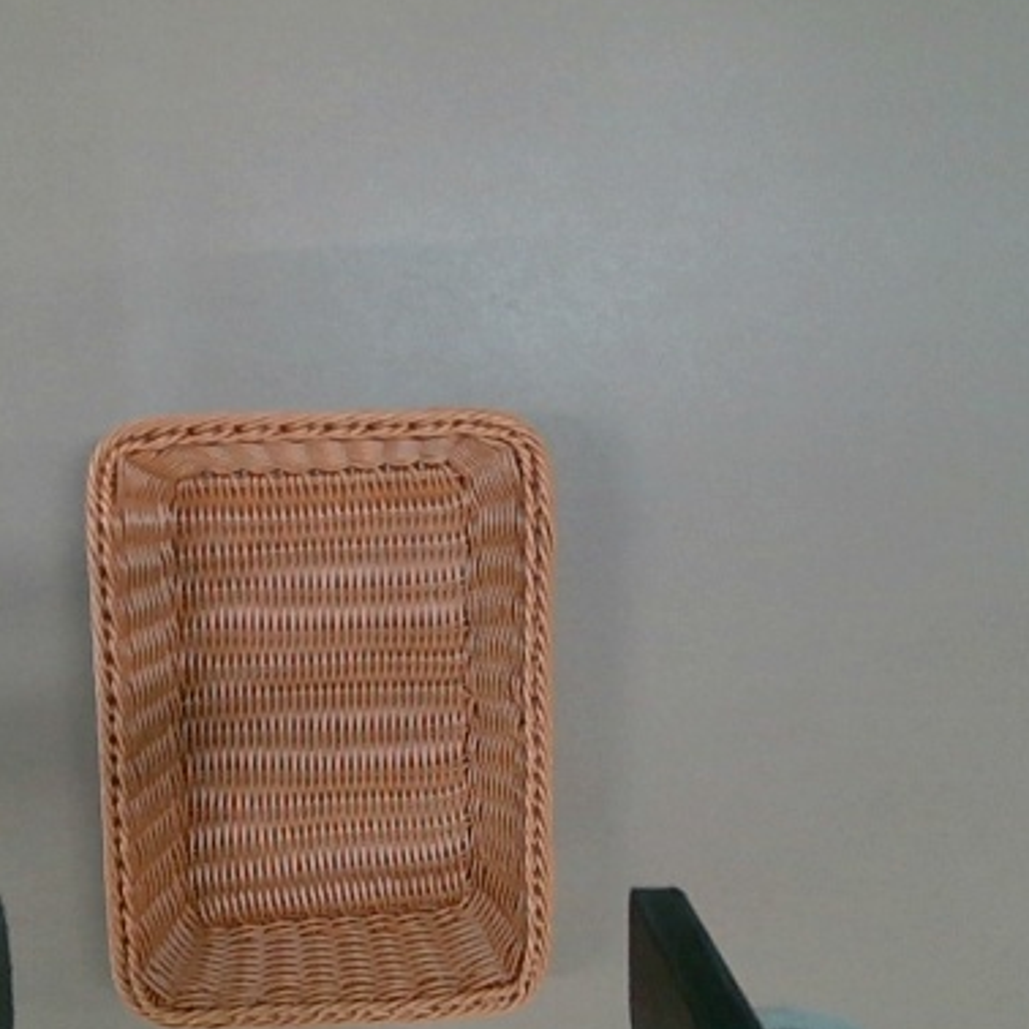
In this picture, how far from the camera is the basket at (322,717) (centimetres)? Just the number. 62.7
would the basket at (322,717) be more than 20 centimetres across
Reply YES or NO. YES
